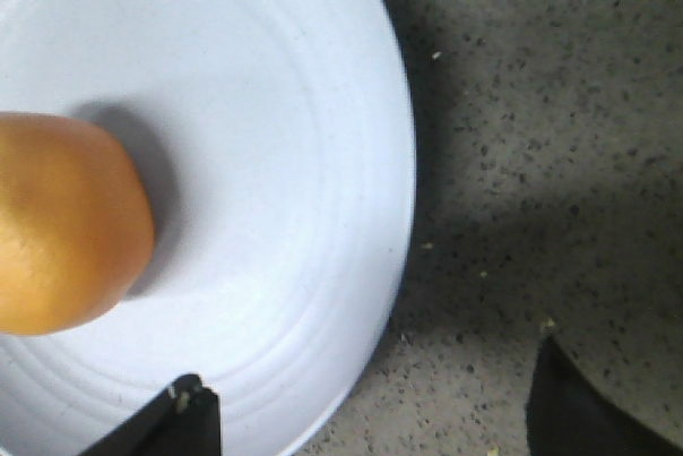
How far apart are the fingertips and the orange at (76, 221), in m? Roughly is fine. approx. 0.11 m
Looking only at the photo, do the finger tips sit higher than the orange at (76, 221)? no
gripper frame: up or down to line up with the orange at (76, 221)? up
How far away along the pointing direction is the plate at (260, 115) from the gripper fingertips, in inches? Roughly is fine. approx. 4 in
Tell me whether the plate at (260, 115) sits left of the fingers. yes
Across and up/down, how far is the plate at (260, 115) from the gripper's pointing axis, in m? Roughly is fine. 0.04 m to the left, then 0.05 m up
